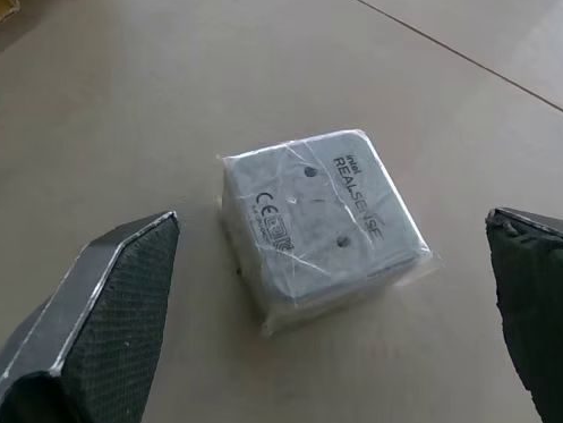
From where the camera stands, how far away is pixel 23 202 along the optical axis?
12.2 centimetres

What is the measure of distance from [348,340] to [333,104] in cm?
8.4

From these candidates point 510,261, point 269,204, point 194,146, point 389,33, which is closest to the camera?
point 510,261

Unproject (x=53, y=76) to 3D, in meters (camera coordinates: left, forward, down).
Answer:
(0.073, 0.143, -0.044)

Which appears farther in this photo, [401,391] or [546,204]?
[546,204]

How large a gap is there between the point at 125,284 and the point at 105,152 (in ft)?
0.240

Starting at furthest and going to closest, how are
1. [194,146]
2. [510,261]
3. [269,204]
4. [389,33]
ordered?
1. [389,33]
2. [194,146]
3. [269,204]
4. [510,261]

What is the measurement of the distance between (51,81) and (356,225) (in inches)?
4.21

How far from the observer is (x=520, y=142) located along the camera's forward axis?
172 mm

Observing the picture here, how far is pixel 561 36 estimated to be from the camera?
211 mm

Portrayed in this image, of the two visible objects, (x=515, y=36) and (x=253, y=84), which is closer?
(x=253, y=84)

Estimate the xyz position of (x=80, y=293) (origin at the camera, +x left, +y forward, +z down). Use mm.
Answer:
(29, 65, 12)

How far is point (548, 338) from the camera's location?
7.3 centimetres

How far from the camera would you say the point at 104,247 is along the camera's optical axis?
0.243 ft

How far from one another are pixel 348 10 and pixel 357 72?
0.036 metres

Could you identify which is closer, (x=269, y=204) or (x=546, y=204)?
(x=269, y=204)

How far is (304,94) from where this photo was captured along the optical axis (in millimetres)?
161

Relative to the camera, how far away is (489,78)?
0.186m

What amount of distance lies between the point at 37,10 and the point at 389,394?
0.165 m

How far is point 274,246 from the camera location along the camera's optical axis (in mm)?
105

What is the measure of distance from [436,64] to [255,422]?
0.153m

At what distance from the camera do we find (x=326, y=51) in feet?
0.571

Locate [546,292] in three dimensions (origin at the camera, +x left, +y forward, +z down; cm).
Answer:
(-4.4, 7.4, 1.3)
